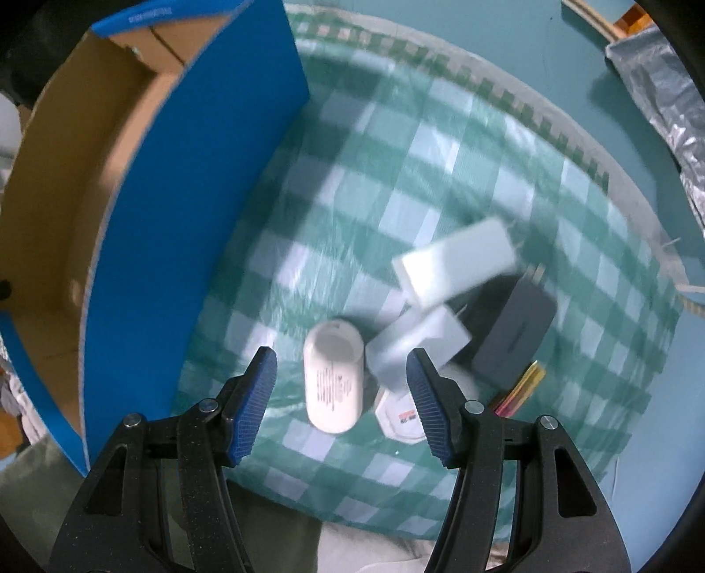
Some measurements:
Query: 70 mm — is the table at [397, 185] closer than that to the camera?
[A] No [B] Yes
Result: A
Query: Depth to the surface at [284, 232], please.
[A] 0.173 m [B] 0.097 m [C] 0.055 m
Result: A
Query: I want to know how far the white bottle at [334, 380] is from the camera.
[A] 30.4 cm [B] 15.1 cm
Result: B
